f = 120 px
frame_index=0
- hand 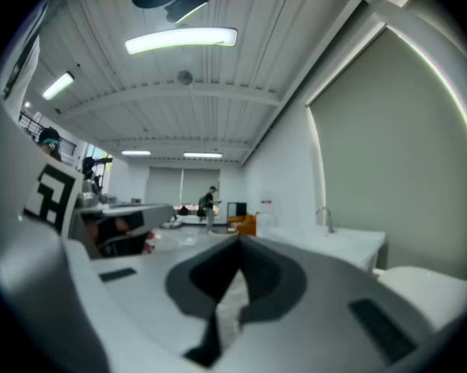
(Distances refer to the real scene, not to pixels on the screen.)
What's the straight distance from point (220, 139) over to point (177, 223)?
The estimated distance from point (177, 223) to point (220, 139) is 3.73 m.
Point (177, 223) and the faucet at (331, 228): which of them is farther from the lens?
Given point (177, 223) and the faucet at (331, 228), the farther one from the lens is point (177, 223).
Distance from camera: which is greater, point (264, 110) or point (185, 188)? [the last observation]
Of point (264, 110) and point (185, 188), the camera is farther from point (185, 188).
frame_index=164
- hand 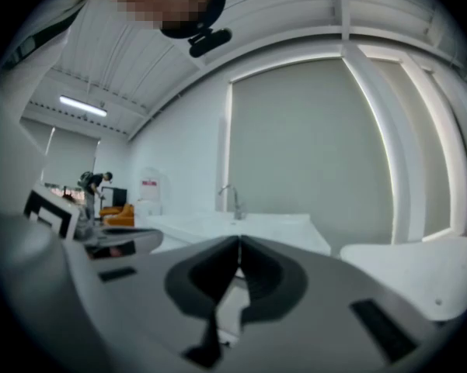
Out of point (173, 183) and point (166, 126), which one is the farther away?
Ranking point (173, 183) and point (166, 126) by depth, the farther comes out as point (166, 126).
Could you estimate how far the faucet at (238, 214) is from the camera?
The faucet at (238, 214) sits 0.87 m from the camera.
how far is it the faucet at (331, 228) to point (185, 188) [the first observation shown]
Between the faucet at (331, 228) and point (185, 188), the distance is 5.01 m.
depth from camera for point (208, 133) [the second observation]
Point (208, 133) lies at roughly 1.19 m from the camera.
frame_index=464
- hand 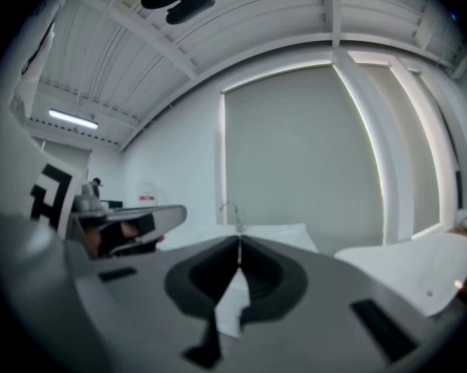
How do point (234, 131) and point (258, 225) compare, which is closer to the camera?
Between point (234, 131) and point (258, 225), the one that comes first in depth is point (258, 225).
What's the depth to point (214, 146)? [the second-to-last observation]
Measured from the camera, point (214, 146) is 1.12 m away.
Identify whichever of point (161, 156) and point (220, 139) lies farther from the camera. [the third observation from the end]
In terms of distance to the camera, between point (161, 156) and point (220, 139) the larger belongs to point (161, 156).
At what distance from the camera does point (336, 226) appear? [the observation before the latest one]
Point (336, 226) lies at roughly 0.70 m from the camera.
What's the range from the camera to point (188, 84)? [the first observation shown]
The distance from the camera to point (188, 84) is 1.11 m.
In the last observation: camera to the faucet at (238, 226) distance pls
The distance between the camera and the faucet at (238, 226) comes out to 0.91 m.
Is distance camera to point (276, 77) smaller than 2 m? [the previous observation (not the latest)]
yes
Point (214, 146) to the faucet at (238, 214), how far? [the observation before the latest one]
The distance from point (214, 146) to the faucet at (238, 214) is 0.70 m.
